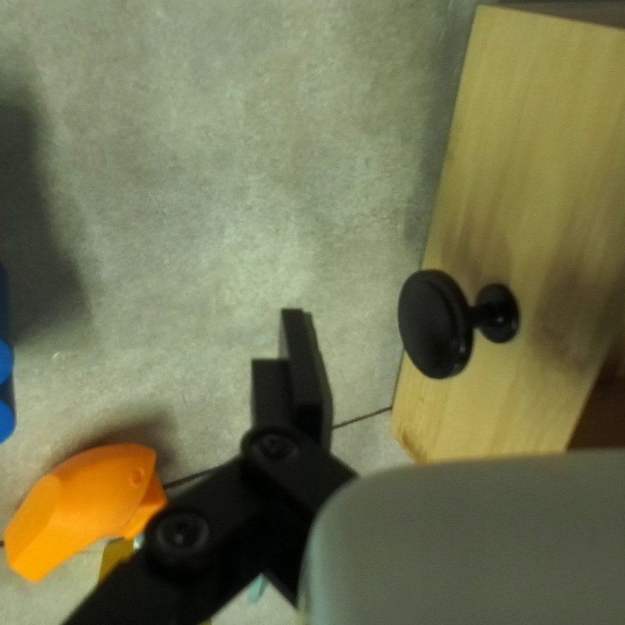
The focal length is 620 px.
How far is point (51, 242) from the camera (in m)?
0.173
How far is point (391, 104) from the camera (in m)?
0.185
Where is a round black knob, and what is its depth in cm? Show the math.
Pixel: (438, 320)
Edges: (398, 315), (508, 340)
Size in the image = √((508 - 398)² + (340 - 315)²) = 113 px
Physical size ≈ 3.1 cm
Distance from the camera = focal length · physical size / size in the image = 620 · 3.1 / 113 = 17.0 cm
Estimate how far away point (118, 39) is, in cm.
15.2
